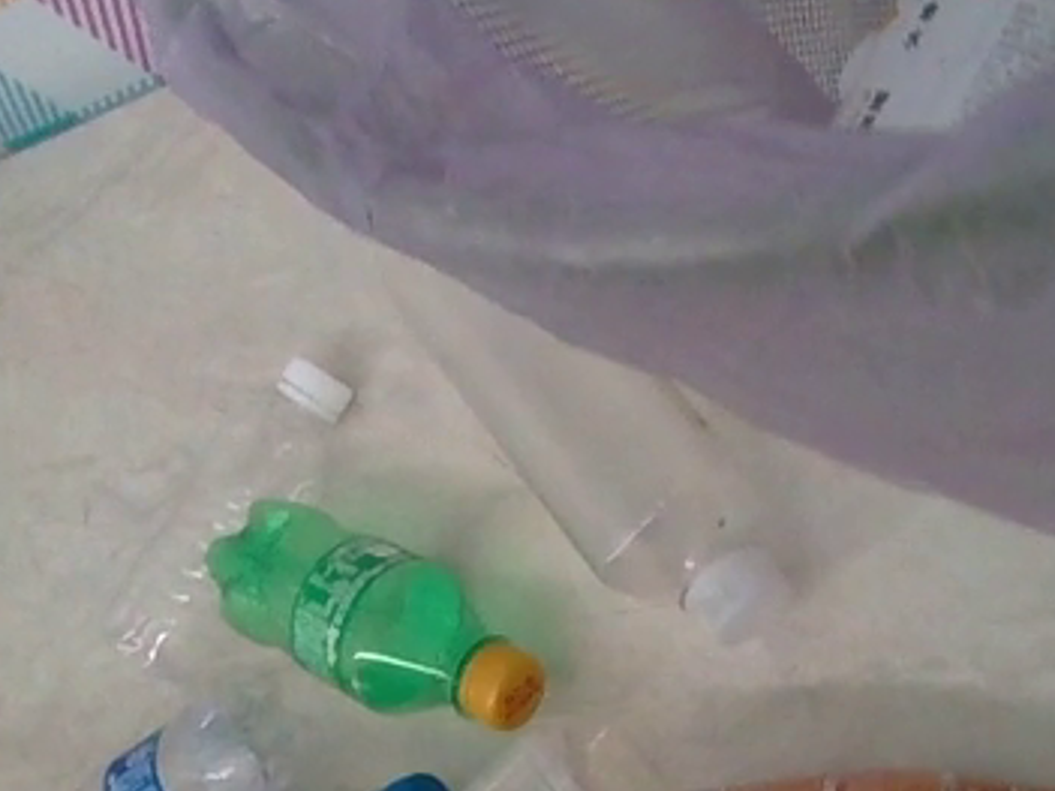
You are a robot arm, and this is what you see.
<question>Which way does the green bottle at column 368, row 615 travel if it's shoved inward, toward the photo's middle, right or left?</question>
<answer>right</answer>
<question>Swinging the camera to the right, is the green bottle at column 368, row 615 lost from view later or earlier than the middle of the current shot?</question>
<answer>earlier</answer>
